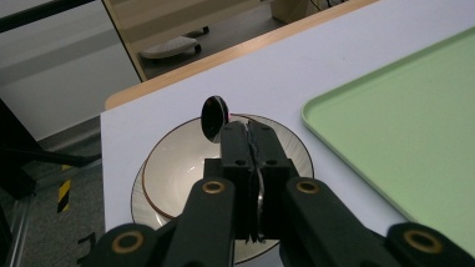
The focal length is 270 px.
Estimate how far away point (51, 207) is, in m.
1.140
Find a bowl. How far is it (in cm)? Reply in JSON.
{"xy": [172, 172], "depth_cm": 25.2}
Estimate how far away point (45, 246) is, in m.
1.002
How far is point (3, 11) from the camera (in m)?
1.099
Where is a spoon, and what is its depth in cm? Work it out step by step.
Pixel: (215, 117)
Edges: (215, 96), (215, 141)
Apparent size = 141 - 96 = 45 px
Physical size ≈ 3.4 cm
Depth = focal length · physical size / apparent size = 270 · 3.4 / 45 = 20.4 cm
